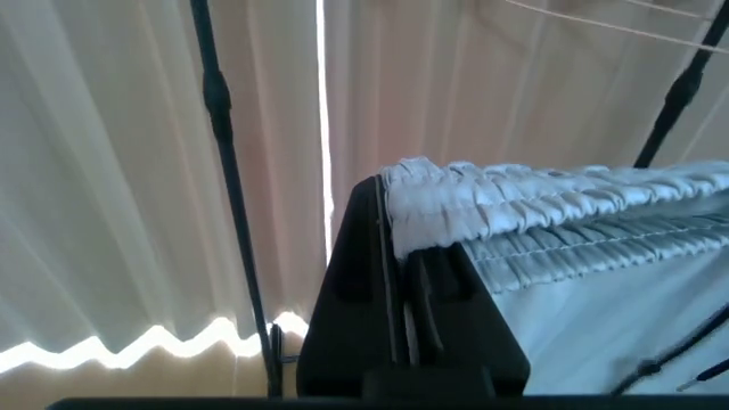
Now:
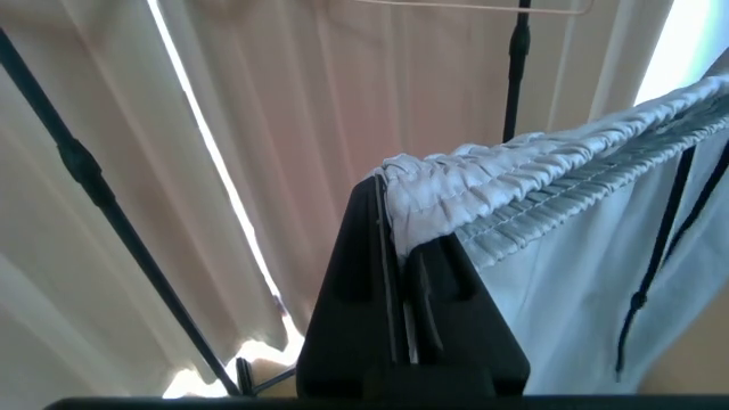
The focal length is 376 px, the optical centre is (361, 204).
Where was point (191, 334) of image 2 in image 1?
[252, 287]
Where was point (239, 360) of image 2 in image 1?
[275, 327]
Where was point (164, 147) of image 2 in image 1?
[279, 102]
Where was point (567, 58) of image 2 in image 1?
[716, 120]
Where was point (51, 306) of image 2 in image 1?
[137, 221]
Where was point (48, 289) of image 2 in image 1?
[139, 204]
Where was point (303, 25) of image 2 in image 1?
[451, 15]
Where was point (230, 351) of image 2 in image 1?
[272, 314]
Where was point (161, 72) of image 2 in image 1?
[303, 28]
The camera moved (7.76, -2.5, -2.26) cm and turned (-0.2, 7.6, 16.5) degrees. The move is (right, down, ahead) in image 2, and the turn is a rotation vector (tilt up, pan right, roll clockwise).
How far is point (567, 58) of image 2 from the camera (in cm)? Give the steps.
Same point in image 1: (716, 120)
Lens distortion: small
Without the rotation = (716, 120) rotated by (0.2, -7.6, -16.5) degrees = (599, 46)
Disparity in x = 599 - 567 = 32 px
Pixels from centre = 599 - 361 = 238 px
Depth = (focal length * move right - pixels from centre * move ahead) / disparity = (376 * 7.76 - 238 * (-2.26)) / 32 = (2917.76 - (-537.88)) / 32 = 3455.64 / 32 = 108.0 cm
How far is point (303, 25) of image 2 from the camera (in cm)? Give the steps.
Same point in image 1: (451, 15)
Lens distortion: small
Without the rotation = (451, 15) rotated by (0.2, -7.6, -16.5) degrees = (344, 5)
Disparity in x = 344 - 303 = 41 px
Pixels from centre = 344 - 361 = -17 px
Depth = (focal length * move right - pixels from centre * move ahead) / disparity = (376 * 7.76 - (-17) * (-2.26)) / 41 = (2917.76 - 38.42) / 41 = 2879.34 / 41 = 70.2 cm
